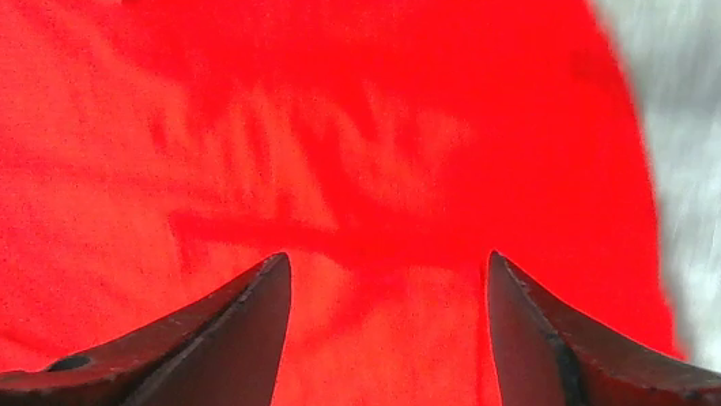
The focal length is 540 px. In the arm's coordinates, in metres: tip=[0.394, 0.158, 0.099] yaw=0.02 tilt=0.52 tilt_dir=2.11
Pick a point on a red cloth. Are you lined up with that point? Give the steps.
Red cloth: at (357, 74)
Spot straight below the gripper: (450, 164)
Error right in the picture ≈ -0.038 m
Error up in the picture ≈ 0.035 m
Picture right, in the arm's axes = (cos(yaw), sin(yaw)) = (cos(0.02), sin(0.02)) = (1.000, 0.020)
Picture up, in the arm's axes = (-sin(yaw), cos(yaw)) = (-0.020, 1.000)
Move = error right * picture right + error up * picture up = -0.038 * (1.000, 0.020) + 0.035 * (-0.020, 1.000) = (-0.039, 0.034) m
Target = tip + move = (0.394, 0.158) + (-0.039, 0.034) = (0.355, 0.192) m
Length of the move = sqrt((-0.039)^2 + 0.034^2) = 0.052 m
Lined up (within 0.02 m)? 0.052 >= 0.02, so no
